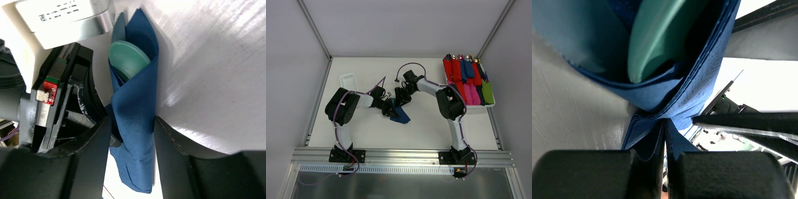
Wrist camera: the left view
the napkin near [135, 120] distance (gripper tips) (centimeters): 0.4
